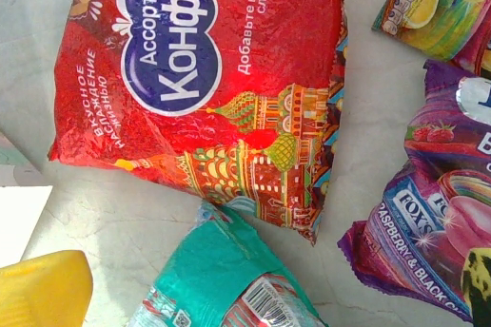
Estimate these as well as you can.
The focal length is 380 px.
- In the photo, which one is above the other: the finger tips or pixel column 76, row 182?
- Pixel column 76, row 182
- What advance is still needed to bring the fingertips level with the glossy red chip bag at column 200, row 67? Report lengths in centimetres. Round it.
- ~15 cm
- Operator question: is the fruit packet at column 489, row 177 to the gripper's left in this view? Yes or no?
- No
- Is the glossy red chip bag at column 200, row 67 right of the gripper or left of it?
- Left
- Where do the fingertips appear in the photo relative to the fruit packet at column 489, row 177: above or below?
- Below
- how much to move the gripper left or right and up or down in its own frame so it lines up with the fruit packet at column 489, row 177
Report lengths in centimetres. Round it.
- Right: 11 cm, down: 3 cm
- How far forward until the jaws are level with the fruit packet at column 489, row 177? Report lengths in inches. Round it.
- ~4 in
